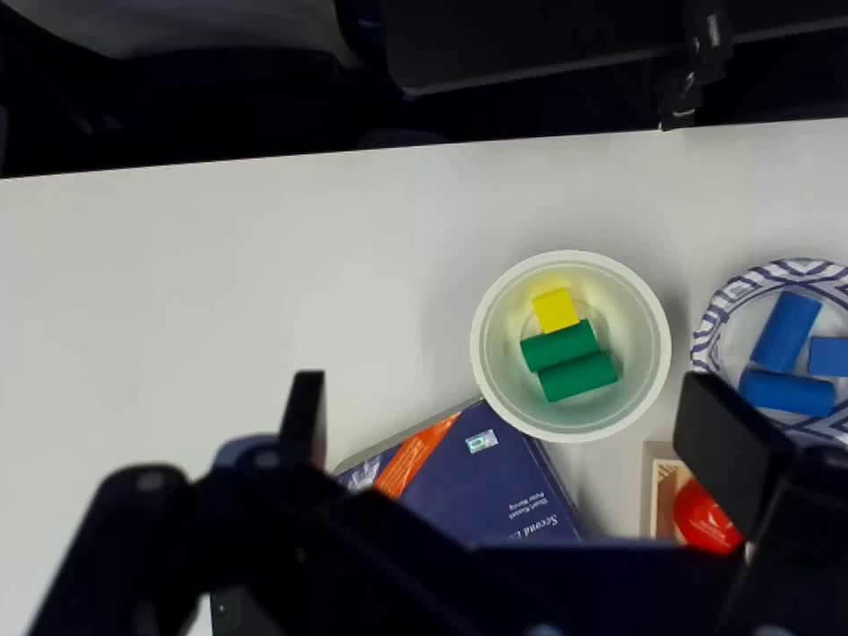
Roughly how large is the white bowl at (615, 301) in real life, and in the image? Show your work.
Real size ≈ 15.5 cm
Edge pixels: (470, 346), (670, 346)
Size in the image = 670 − 470 = 200 px
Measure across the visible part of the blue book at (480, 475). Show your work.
Real size ≈ 16.6 cm
Edge pixels: (398, 436), (578, 522)
Size in the image = √((578 − 398)² + (522 − 436)²) = 199 px
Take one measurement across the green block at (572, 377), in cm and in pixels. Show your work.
Real size ≈ 6.0 cm
Edge pixels: (542, 387), (611, 365)
Size in the image = √((611 − 542)² + (387 − 365)²) = 72 px
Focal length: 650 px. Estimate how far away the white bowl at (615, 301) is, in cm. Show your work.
Depth = focal length × real size / size in the image = 650 × 15.5 / 200 = 50.4 cm
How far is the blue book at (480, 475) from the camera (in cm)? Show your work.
Depth = focal length × real size / size in the image = 650 × 16.6 / 199 = 54.2 cm
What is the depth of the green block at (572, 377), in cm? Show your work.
Depth = focal length × real size / size in the image = 650 × 6.0 / 72 = 54.2 cm
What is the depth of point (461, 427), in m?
0.56
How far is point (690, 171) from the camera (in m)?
0.55
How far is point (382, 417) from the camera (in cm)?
62.9
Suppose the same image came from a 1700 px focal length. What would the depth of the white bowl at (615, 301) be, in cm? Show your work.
Depth = focal length × real size / size in the image = 1700 × 15.5 / 200 = 131.8 cm
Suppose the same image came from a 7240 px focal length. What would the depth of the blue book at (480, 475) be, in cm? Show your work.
Depth = focal length × real size / size in the image = 7240 × 16.6 / 199 = 603.9 cm
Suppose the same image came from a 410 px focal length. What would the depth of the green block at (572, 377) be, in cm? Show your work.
Depth = focal length × real size / size in the image = 410 × 6.0 / 72 = 34.2 cm
